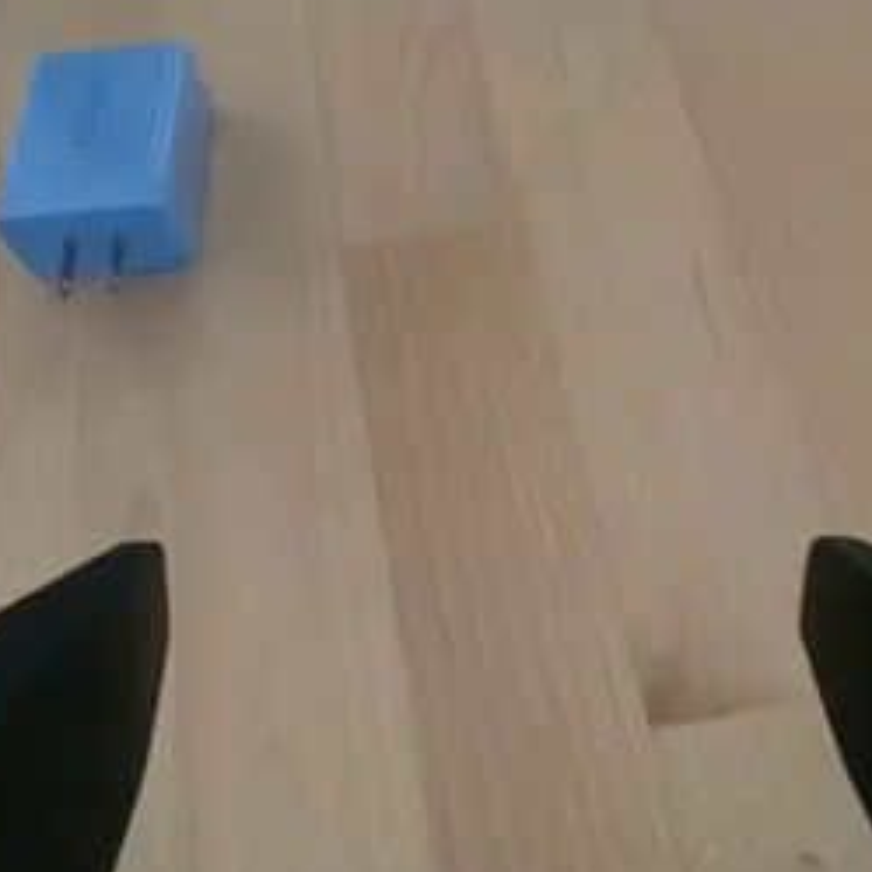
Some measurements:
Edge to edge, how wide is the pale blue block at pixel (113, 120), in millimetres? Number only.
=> 49
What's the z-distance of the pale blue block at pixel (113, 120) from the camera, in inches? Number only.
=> 11.4
